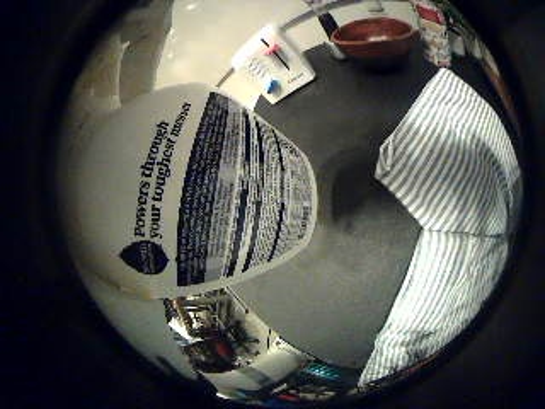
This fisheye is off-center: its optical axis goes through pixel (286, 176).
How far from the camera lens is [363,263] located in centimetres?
13.1

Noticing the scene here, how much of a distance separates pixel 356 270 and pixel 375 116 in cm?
23.6

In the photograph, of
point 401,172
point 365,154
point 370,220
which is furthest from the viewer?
point 365,154

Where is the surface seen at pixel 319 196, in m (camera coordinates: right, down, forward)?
(0.047, 0.037, 0.202)

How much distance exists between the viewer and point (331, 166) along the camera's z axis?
0.205 m

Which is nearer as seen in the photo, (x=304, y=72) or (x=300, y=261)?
(x=300, y=261)

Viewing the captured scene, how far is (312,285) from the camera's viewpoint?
157 millimetres

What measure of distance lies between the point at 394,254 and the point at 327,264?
0.305 feet

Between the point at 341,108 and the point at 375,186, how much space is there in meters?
0.165

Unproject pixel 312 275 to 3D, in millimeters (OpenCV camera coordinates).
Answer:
(34, 157, 164)

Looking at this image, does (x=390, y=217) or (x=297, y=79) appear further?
(x=297, y=79)

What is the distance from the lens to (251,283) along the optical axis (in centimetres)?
22.5

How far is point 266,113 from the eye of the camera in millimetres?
396

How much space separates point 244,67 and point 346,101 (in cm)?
27.0

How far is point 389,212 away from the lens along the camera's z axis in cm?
13.4

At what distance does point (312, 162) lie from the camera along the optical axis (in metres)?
0.230

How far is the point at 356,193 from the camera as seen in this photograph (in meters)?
0.168

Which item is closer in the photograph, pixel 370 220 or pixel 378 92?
pixel 370 220

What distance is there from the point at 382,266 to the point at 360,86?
31.7 centimetres

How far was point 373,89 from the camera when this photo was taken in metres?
0.191

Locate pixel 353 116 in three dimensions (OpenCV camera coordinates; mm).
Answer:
(113, -103, 205)

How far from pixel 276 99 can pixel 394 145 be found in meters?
0.341

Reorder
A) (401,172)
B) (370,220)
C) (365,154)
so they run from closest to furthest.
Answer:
(401,172) → (370,220) → (365,154)
